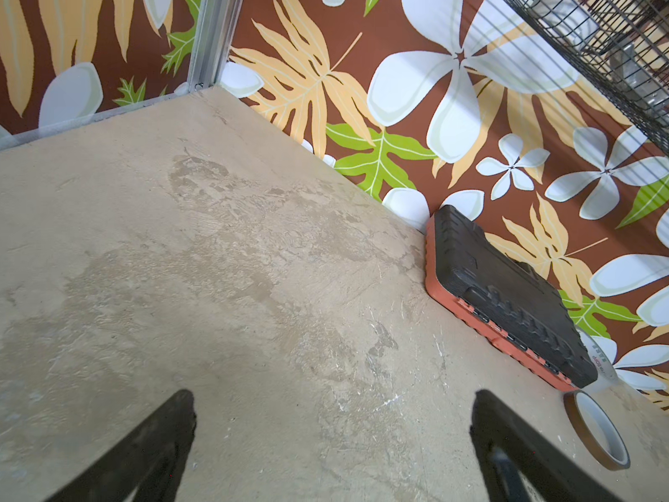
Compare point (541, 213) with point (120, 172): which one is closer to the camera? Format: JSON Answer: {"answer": "point (120, 172)"}
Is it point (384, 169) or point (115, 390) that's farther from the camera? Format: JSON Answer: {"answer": "point (384, 169)"}
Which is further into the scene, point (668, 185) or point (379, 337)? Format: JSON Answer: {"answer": "point (668, 185)"}
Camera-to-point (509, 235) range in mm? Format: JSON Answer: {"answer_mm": 510}
